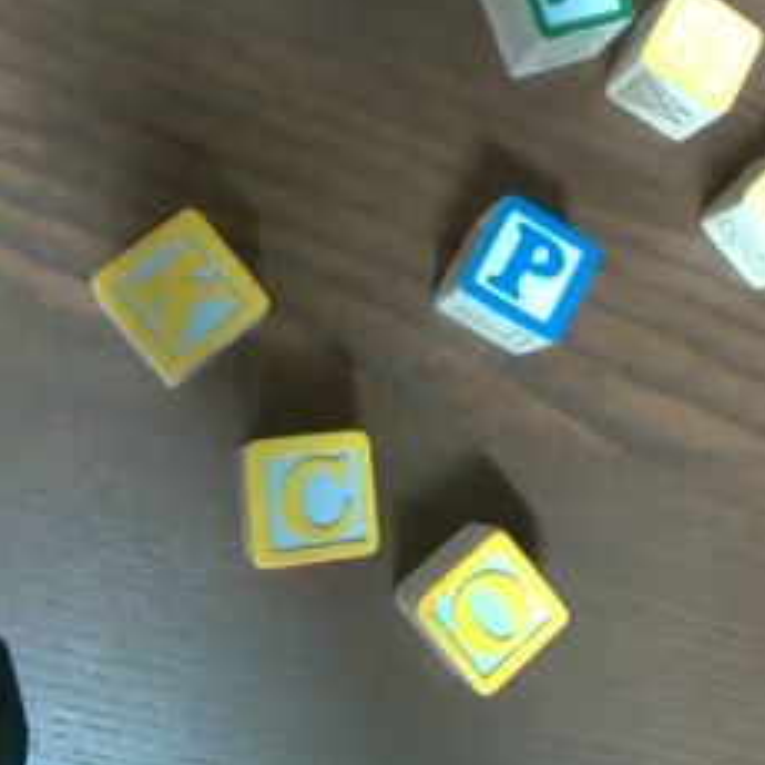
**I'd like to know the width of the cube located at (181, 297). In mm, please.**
The cube located at (181, 297): about 31 millimetres.

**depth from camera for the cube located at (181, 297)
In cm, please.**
I'd estimate 25.4 centimetres.

